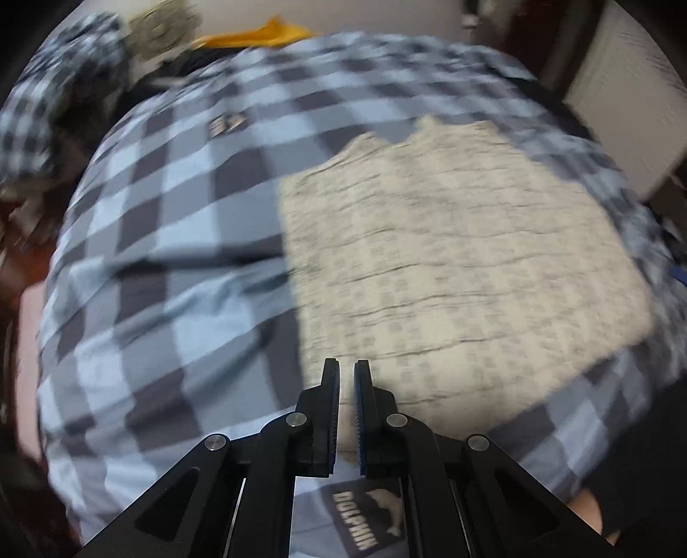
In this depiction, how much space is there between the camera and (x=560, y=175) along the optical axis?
0.334 meters

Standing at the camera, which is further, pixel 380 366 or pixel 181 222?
pixel 181 222

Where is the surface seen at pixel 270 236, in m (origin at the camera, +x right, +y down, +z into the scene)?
(-0.076, -0.058, 0.246)

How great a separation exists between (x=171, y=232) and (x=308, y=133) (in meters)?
0.223

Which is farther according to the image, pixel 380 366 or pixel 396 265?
pixel 396 265

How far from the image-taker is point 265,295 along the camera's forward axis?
0.727 ft

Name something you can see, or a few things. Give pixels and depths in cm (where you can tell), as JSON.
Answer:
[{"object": "cream checked cloth", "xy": [464, 253], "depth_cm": 23.2}, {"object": "blue-and-grey checked bedsheet", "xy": [171, 206], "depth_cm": 26.3}, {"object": "yellow garment", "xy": [262, 34]}]

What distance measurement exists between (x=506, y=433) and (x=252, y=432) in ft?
0.727

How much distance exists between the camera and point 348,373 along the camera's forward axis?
0.188 meters

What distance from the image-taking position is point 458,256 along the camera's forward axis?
0.757 ft

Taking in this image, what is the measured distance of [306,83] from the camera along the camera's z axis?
15.11 inches

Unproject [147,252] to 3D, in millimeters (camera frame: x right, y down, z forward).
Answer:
(-233, -50, 237)

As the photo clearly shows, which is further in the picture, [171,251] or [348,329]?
[171,251]

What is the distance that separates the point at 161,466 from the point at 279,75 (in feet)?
2.199

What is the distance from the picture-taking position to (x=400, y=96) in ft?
1.235

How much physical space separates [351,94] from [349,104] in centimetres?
4.6

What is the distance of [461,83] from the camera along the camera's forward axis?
439 millimetres

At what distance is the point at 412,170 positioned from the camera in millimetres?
272
